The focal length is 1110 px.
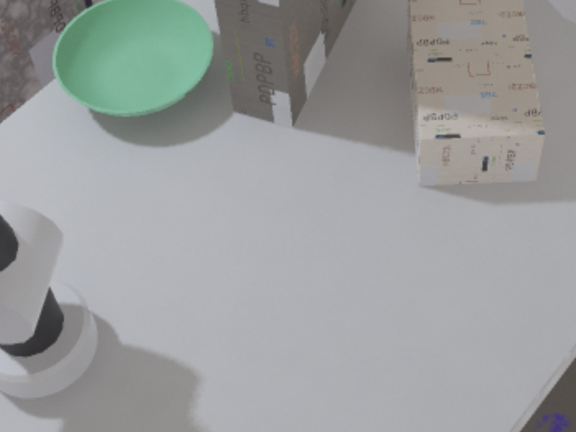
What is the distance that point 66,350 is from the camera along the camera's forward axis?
843 mm

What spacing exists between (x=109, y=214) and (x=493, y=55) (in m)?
0.354

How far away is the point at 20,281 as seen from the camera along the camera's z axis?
2.503 ft

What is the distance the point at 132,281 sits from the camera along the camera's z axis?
91.4 cm

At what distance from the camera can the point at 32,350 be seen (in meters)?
0.837

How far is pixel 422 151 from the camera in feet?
2.974

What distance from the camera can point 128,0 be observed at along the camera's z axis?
1.048 m

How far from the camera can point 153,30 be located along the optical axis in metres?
1.055

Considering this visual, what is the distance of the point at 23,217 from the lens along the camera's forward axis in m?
0.782

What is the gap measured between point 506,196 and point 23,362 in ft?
1.356

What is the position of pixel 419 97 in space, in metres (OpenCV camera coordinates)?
(0.109, -0.098, 0.917)

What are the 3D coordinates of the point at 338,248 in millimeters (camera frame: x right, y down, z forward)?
(42, 27, 917)

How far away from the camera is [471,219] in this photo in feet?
3.031

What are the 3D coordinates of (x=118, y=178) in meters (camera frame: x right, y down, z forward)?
(-0.147, -0.033, 0.974)
